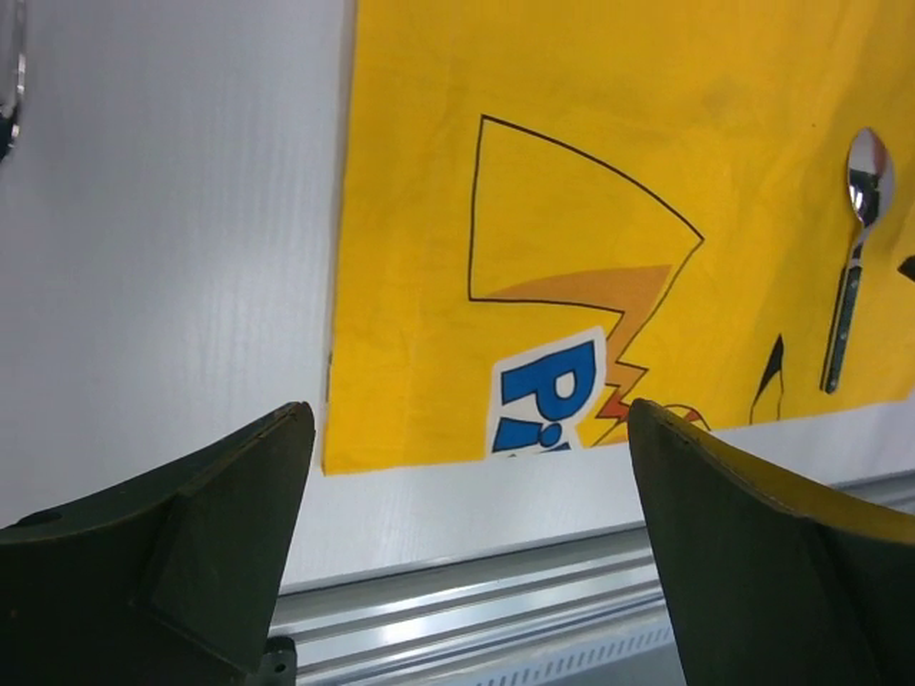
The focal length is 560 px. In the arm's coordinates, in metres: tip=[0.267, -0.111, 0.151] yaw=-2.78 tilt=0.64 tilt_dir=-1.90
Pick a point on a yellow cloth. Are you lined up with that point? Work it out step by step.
Yellow cloth: pixel (598, 215)
Spot straight below the gripper: (349, 287)
Error right in the image: about 0.138 m
Error up in the image: about 0.024 m
Image right, in the arm's axes = (cos(yaw), sin(yaw)) = (cos(-2.78), sin(-2.78)) = (-0.935, -0.354)
Image up, in the arm's axes = (-sin(yaw), cos(yaw)) = (0.354, -0.935)
Move = error right * image right + error up * image up = 0.138 * (-0.935, -0.354) + 0.024 * (0.354, -0.935) = (-0.121, -0.071) m
Goal = tip + move = (0.267, -0.111) + (-0.121, -0.071) = (0.146, -0.182) m
Distance to move = sqrt((-0.121)^2 + (-0.071)^2) = 0.140 m
Lined up (within 0.02 m)? 0.140 >= 0.02, so no
